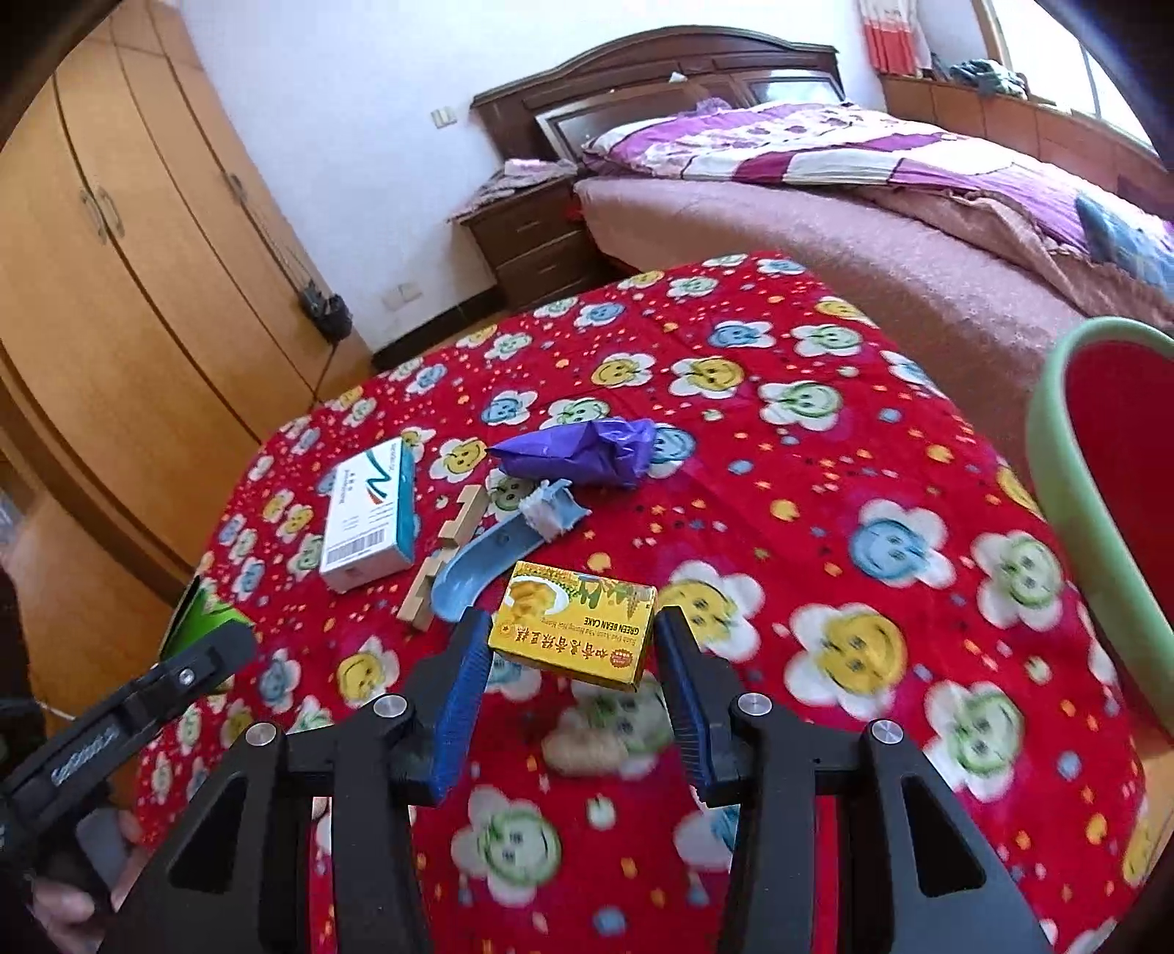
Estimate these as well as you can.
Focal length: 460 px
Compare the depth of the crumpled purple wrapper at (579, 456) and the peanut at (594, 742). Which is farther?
the crumpled purple wrapper
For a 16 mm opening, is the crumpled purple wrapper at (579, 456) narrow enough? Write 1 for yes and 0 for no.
0
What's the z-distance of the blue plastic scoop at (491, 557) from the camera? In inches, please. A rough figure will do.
about 7 in
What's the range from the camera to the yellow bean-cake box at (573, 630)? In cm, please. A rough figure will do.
about 11 cm
